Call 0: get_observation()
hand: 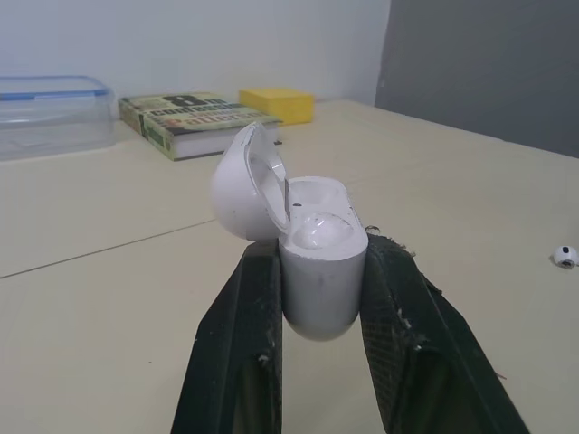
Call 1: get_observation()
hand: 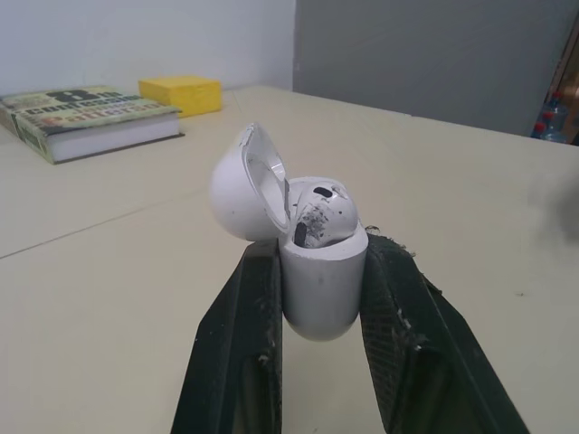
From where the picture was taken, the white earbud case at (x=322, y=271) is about 2.9in away.
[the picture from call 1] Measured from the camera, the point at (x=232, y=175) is 2.9in away.
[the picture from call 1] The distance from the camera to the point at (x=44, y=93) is 20.5in.
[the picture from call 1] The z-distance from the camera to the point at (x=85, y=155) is 15.6in.
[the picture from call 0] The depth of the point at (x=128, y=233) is 11.2in.
